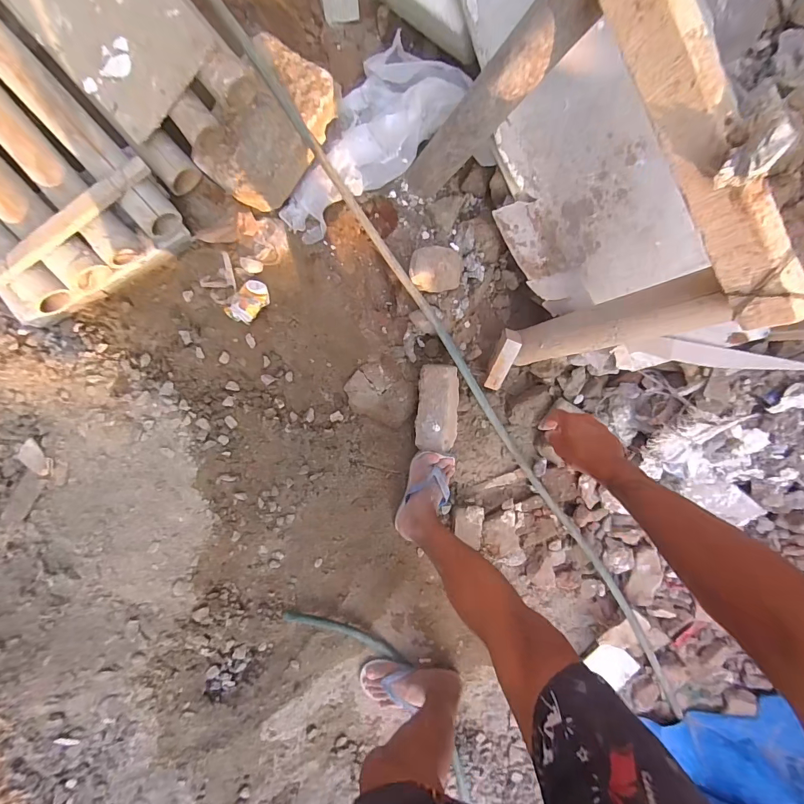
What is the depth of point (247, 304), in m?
0.856
